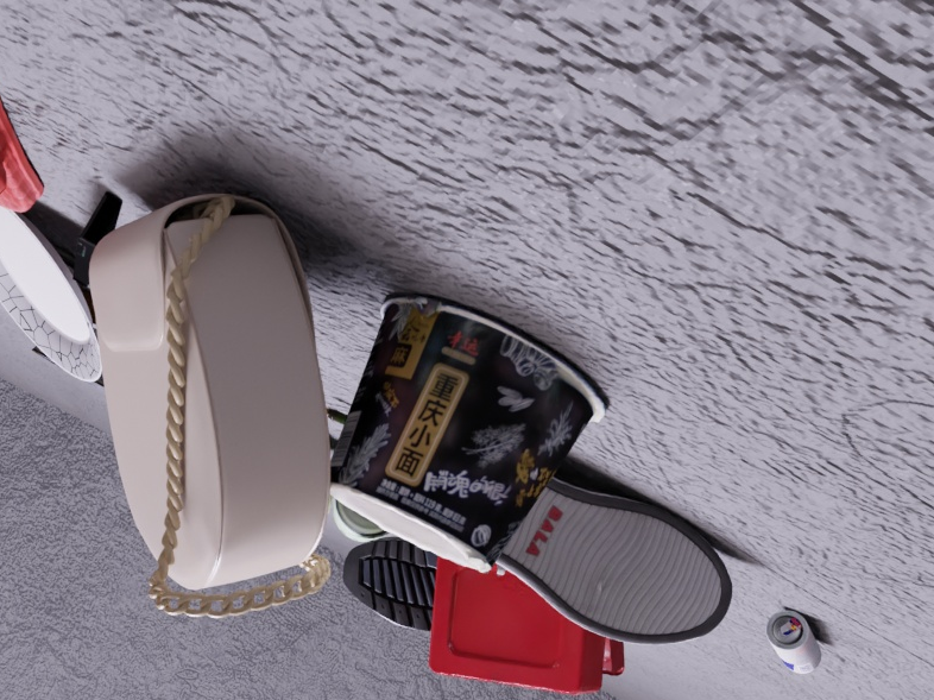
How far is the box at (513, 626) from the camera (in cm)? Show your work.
Edges: (432, 615), (622, 644)
True size ≈ 17.3 cm
Size in pixels = √((622 − 432)² + (644 − 615)²) = 192 px
Focal length ≈ 1090 px
Depth = focal length × true size / size in pixels = 1090 × 17.3 / 192 = 98.2 cm
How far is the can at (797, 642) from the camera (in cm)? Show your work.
Edges: (779, 611), (810, 673)
True size ≈ 5.7 cm
Size in pixels = √((810 − 779)² + (673 − 611)²) = 69 px
Depth = focal length × true size / size in pixels = 1090 × 5.7 / 69 = 90.0 cm
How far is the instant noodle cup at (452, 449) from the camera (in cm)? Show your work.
Edges: (381, 307), (603, 414)
True size ≈ 13.7 cm
Size in pixels = √((603 − 381)² + (414 − 307)²) = 246 px
Depth = focal length × true size / size in pixels = 1090 × 13.7 / 246 = 60.7 cm
